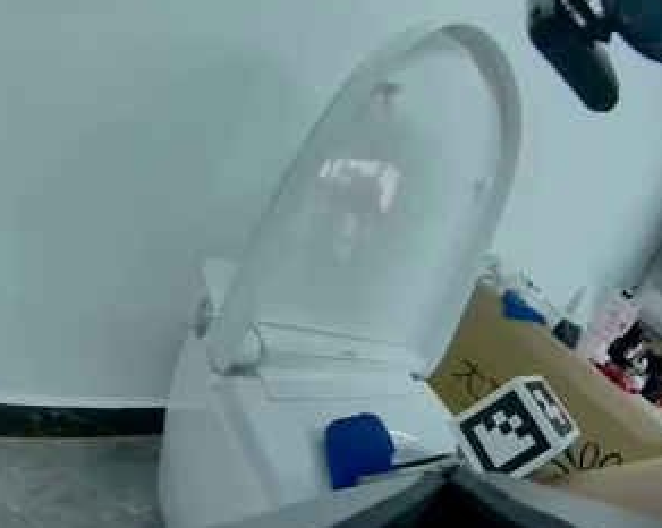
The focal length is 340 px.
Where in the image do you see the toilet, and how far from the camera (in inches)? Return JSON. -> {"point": [345, 268], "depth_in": 19}
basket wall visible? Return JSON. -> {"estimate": false}
